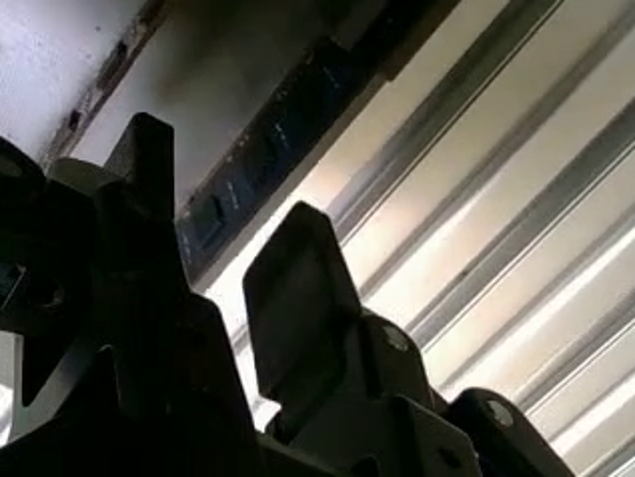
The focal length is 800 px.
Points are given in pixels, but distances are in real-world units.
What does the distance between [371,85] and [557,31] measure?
0.056 meters

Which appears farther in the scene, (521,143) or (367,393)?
(521,143)

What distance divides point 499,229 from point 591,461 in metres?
0.089

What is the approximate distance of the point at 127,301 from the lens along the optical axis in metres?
0.094

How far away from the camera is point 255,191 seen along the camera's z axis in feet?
0.533

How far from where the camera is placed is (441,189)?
19.6 centimetres

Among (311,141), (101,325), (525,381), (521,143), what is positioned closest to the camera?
(101,325)

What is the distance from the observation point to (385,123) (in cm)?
18.4

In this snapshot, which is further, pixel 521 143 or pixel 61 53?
pixel 521 143

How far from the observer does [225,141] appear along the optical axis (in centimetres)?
17.4

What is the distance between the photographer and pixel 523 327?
22.1 cm

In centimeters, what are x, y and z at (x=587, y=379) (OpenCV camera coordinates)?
(7.3, 3.9, 23.4)

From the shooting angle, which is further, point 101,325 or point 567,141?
point 567,141

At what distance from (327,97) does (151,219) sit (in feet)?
0.176

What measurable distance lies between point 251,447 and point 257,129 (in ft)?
0.336

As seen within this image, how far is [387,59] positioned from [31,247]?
0.076 meters

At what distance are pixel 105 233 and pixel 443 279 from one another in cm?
12.1

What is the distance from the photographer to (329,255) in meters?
0.135

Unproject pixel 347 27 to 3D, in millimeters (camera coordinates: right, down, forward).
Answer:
(5, -38, 144)

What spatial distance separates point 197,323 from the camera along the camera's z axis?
0.094 m

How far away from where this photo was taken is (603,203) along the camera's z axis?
0.205 metres

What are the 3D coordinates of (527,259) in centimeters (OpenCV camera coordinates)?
(5.2, 0.5, 21.0)

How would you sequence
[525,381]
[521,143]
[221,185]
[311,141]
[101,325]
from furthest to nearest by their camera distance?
[525,381], [521,143], [221,185], [311,141], [101,325]
